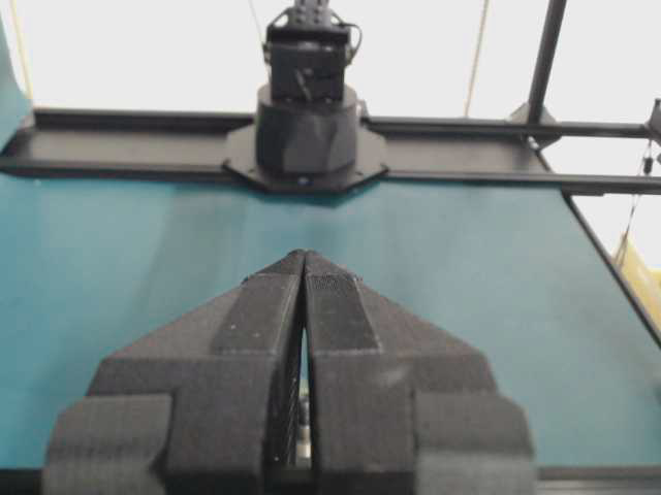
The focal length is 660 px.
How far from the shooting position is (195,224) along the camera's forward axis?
714 millimetres

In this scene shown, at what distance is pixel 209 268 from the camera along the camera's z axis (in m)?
0.640

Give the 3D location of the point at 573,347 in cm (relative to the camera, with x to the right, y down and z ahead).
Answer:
(21.4, 8.7, 55.0)

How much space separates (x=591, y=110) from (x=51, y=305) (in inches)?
49.29

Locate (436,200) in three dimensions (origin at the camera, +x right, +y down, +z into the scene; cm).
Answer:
(13.8, -5.1, 77.3)

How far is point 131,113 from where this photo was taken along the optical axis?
95.4 centimetres

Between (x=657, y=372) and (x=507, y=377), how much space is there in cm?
12.2

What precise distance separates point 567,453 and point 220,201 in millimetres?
464

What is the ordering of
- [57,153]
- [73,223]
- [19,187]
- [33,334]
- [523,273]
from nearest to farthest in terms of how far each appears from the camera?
[33,334] < [523,273] < [73,223] < [19,187] < [57,153]

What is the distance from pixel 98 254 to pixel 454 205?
396 millimetres

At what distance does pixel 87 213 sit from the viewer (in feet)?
2.401

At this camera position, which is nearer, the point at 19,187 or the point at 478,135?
the point at 19,187

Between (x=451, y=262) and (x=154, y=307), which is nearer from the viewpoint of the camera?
(x=154, y=307)

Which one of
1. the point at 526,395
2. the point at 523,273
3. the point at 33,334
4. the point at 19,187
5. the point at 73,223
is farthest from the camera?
the point at 19,187

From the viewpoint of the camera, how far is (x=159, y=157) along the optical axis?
2.847ft

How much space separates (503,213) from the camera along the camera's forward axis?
0.747 metres

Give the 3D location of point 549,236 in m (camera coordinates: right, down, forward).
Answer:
(0.248, -0.007, 0.704)

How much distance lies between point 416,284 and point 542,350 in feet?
0.432

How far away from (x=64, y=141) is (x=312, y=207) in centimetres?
39.1

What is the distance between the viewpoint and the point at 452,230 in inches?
28.03

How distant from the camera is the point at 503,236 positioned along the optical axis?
70.3cm

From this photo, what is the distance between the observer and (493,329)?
567 millimetres

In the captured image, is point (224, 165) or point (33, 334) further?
point (224, 165)
